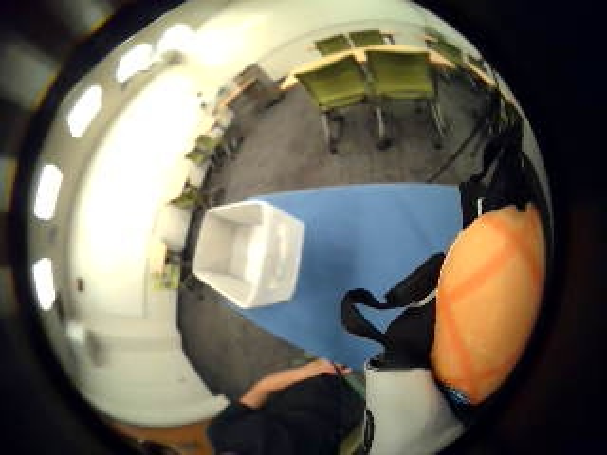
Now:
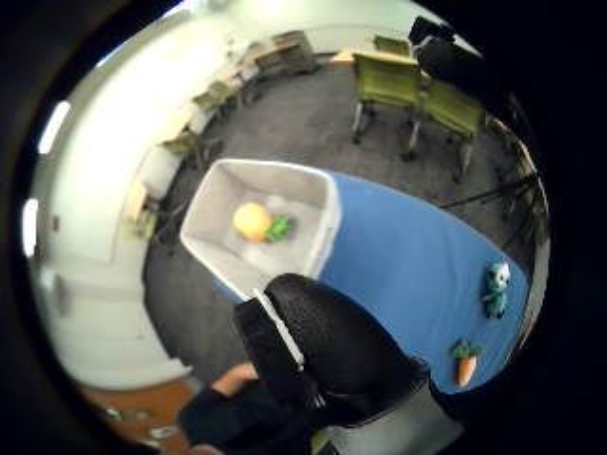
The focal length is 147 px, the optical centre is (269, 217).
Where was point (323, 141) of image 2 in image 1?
[305, 160]
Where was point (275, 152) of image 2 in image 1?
[269, 184]
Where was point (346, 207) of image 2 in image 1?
[308, 216]
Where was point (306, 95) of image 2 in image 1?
[280, 124]
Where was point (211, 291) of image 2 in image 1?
[241, 323]
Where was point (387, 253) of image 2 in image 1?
[355, 242]
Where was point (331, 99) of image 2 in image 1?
[302, 120]
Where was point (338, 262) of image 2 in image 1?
[316, 263]
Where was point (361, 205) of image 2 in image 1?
[323, 210]
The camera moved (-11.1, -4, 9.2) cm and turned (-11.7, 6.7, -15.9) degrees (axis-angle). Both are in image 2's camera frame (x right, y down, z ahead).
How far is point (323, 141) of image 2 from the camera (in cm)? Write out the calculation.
Same point in image 1: (305, 160)
Lens distortion: too large to triangulate
Estimated depth ≈ 128.9 cm
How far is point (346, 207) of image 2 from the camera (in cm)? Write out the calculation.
Same point in image 1: (308, 216)
Lens distortion: small
Without the rotation = (308, 216) rotated by (11.7, -6.7, 15.9) degrees = (294, 195)
Shift in x = 294 - 346 = -52 px
Pixels from centre = 294 - 269 = 25 px
Depth = (focal length × move right - pixels from centre × move ahead) / shift = (147 × (-11.1) - 25 × 9.2) / (-52) = (-1631.7 - 230) / (-52) = -1861.7 / (-52) = 35.8 cm
